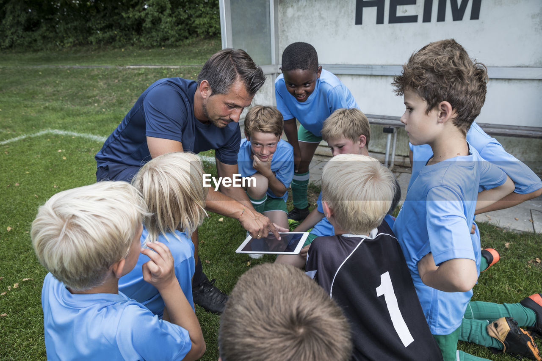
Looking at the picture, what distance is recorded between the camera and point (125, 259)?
4.45 ft

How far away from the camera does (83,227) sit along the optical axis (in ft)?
3.93

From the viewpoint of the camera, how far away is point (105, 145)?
2674 millimetres

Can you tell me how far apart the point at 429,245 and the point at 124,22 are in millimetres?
24991

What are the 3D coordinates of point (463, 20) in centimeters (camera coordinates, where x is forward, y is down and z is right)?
(451, -200, 240)

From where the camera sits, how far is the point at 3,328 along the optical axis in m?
2.51

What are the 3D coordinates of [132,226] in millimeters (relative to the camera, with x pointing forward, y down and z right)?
(1332, 170, -508)

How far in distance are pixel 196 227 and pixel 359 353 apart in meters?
0.98

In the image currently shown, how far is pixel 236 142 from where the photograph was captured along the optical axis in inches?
115

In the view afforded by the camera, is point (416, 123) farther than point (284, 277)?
Yes

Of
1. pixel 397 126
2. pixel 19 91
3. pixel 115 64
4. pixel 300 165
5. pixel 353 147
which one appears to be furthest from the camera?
pixel 115 64

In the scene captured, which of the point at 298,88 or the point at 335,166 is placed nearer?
the point at 335,166

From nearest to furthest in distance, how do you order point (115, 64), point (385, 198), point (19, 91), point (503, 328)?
point (385, 198) → point (503, 328) → point (19, 91) → point (115, 64)

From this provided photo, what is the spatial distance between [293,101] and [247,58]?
1.25 meters

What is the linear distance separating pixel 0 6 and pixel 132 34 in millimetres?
10296

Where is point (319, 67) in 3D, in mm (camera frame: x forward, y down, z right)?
(3375, -1057, 455)

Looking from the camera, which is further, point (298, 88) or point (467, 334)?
point (298, 88)

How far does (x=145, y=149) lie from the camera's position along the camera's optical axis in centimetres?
258

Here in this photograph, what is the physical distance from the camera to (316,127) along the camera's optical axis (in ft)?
12.3

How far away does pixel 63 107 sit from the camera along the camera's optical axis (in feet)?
30.3

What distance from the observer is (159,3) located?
21469mm

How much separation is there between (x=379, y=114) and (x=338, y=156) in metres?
3.70

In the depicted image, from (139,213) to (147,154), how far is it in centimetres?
128
